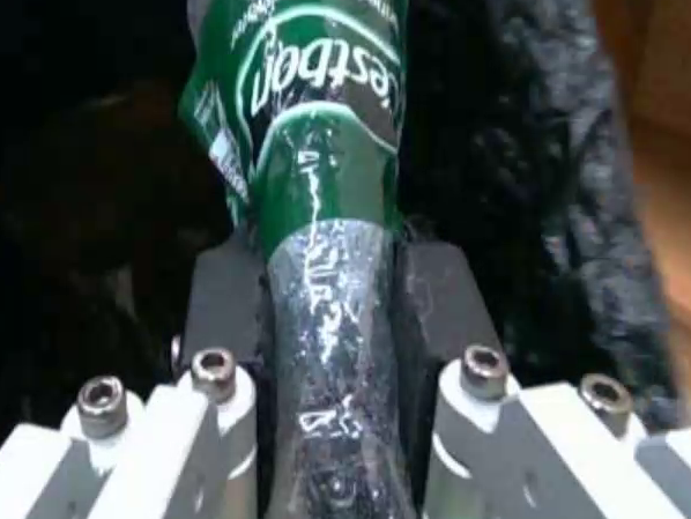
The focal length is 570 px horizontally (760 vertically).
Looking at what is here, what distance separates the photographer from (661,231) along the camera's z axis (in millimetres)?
680

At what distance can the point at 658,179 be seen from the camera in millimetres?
768

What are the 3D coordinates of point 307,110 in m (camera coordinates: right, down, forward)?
(-0.009, -0.024, 0.121)

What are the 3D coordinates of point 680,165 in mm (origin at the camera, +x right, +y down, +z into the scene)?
(425, -91, 791)

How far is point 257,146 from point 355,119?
0.022 metres

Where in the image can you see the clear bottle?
(303, 74)

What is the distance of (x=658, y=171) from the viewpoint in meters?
0.784

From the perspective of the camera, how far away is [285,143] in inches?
4.73

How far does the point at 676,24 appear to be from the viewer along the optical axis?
2.733ft

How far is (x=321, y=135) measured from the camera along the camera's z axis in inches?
4.67

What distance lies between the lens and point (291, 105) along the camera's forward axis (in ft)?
0.399

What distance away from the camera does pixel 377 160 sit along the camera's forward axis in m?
0.123
